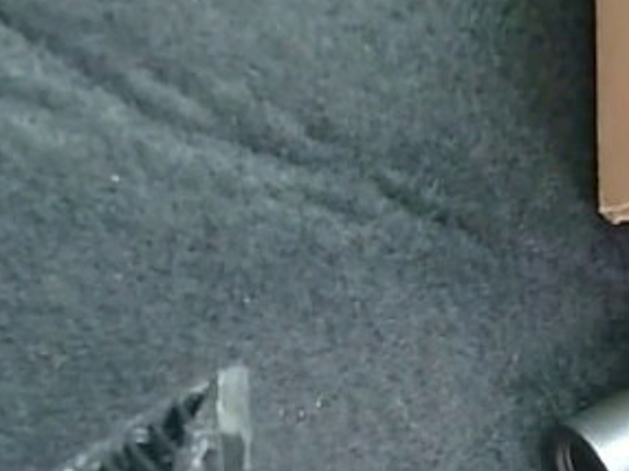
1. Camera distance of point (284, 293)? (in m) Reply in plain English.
Point (284, 293) sits 0.141 m from the camera.
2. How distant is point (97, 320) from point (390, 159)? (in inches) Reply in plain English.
Taking depth into account, point (390, 159) and point (97, 320) are 1.9 in apart.
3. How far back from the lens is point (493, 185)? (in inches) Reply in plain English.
Point (493, 185) is at a depth of 6.0 in.
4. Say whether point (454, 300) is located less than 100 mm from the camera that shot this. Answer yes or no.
No.
